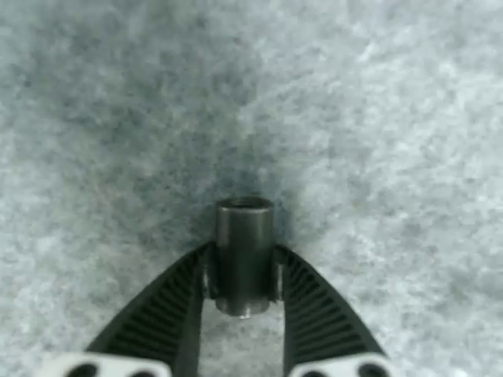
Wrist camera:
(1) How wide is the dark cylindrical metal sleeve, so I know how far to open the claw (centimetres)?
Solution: I'd estimate 1.6 cm.
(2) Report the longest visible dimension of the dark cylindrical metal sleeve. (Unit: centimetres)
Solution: Estimated 3.6 cm.
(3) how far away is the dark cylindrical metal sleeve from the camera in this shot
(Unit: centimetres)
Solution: 10.2 cm.
